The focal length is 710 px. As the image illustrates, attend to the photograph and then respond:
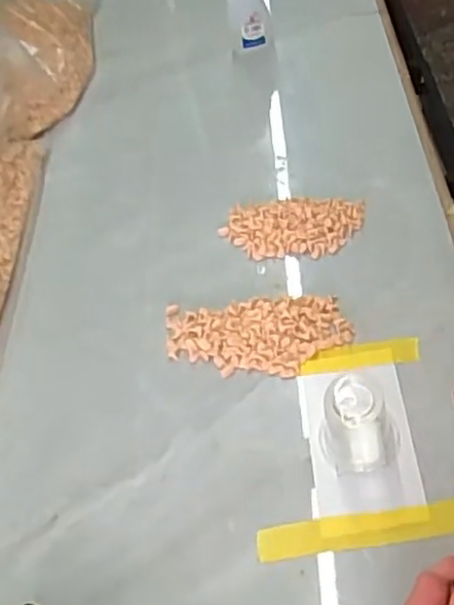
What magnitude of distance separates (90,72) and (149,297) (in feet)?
0.75

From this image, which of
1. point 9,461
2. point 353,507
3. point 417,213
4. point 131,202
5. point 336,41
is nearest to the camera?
point 353,507

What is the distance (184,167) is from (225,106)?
68mm

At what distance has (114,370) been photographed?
410 mm

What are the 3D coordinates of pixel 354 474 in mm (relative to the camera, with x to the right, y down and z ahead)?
(61, 81, 339)

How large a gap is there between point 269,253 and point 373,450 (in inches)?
5.63

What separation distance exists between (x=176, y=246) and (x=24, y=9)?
0.27 meters

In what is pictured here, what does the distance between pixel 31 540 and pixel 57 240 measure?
193 mm

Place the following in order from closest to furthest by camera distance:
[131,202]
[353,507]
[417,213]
1. [353,507]
2. [417,213]
3. [131,202]

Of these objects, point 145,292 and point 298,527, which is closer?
point 298,527

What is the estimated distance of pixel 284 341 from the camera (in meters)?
0.39

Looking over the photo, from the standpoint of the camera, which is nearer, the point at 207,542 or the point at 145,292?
the point at 207,542

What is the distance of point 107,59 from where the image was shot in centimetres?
59.0

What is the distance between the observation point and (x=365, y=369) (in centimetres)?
37.1

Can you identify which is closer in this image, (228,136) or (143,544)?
(143,544)

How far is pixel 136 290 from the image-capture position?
1.465ft

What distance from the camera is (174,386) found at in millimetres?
394

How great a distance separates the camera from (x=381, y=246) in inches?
16.68

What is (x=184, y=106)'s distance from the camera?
53.3 centimetres

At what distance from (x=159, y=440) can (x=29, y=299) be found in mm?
133

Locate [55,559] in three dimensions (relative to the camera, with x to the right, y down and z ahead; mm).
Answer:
(-76, 116, 349)

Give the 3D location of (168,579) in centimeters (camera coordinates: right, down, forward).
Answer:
(-2.4, 12.2, 33.2)

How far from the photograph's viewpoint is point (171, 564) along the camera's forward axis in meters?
0.34
